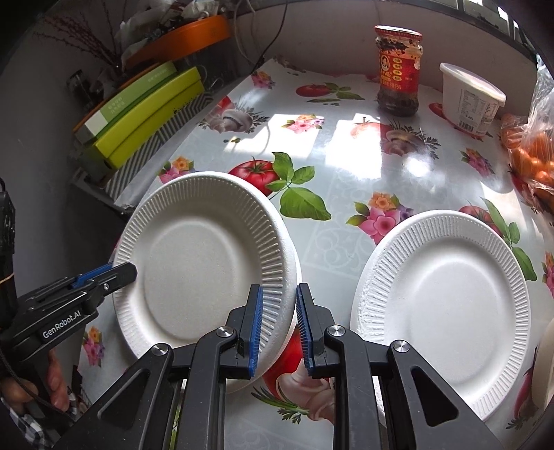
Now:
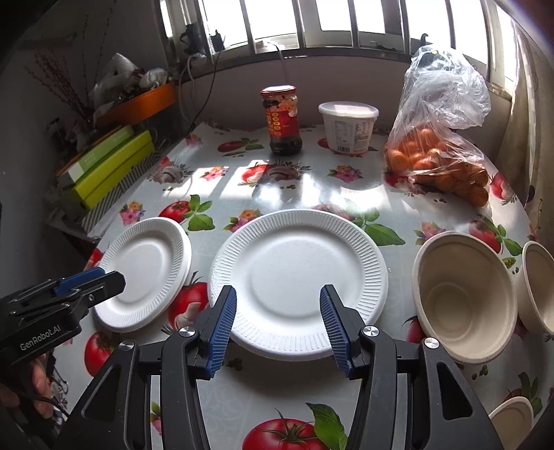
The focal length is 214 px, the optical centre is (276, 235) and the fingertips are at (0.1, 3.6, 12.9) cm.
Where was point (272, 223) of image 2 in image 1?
[431, 231]
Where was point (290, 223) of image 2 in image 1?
[452, 234]
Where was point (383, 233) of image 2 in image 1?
[524, 263]
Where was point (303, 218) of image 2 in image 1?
[465, 230]
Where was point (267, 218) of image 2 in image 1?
[424, 221]
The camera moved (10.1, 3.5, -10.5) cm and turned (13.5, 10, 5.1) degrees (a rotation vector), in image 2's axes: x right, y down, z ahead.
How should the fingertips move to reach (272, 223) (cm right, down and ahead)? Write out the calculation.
Match in image 1: (431, 231)
Lens distortion: too large to triangulate
Depth by eye ≈ 25.6 cm
Right of the camera = (x − centre x) × depth ÷ focal length = (272 − 276) × 25.6 ÷ 214 = -0.5 cm
Down from the camera = (y − centre y) × depth ÷ focal length = (223 − 235) × 25.6 ÷ 214 = -1.4 cm
Offset = (right, down, depth) − fingertips = (-0.5, -1.4, 25.6) − (0.1, 3.6, 12.9) = (-0.6, -5.0, 12.7) cm
Would the fingertips close on that exact spot? no
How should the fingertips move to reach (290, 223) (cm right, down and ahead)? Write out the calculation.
Match in image 1: (452, 234)
Lens distortion: too large to triangulate
Depth by eye ≈ 25.6 cm
Right of the camera = (x − centre x) × depth ÷ focal length = (290 − 276) × 25.6 ÷ 214 = 1.7 cm
Down from the camera = (y − centre y) × depth ÷ focal length = (223 − 235) × 25.6 ÷ 214 = -1.4 cm
Offset = (right, down, depth) − fingertips = (1.7, -1.4, 25.6) − (0.1, 3.6, 12.9) = (1.6, -5.0, 12.7) cm
Would the fingertips close on that exact spot? no
